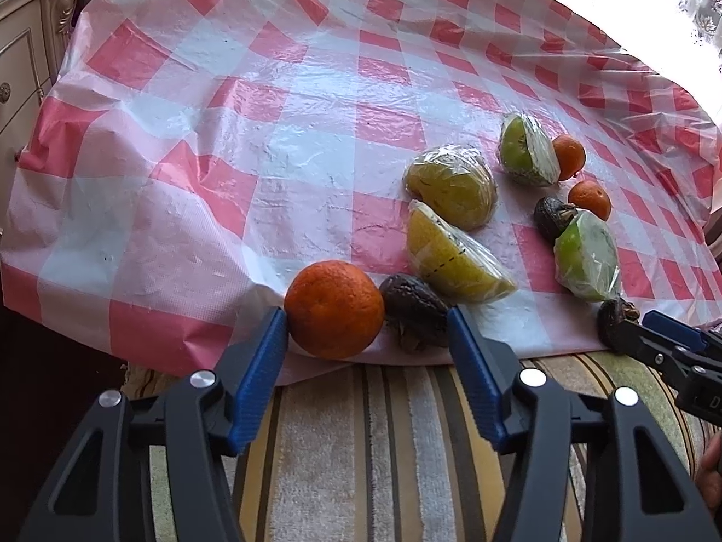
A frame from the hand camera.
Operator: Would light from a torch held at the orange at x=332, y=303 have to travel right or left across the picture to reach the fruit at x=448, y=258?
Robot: Right.
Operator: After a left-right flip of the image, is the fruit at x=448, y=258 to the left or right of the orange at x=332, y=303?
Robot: Left.
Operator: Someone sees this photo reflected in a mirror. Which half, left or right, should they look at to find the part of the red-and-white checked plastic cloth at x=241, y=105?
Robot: Right.
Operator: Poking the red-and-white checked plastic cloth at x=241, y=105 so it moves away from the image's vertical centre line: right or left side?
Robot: Right.
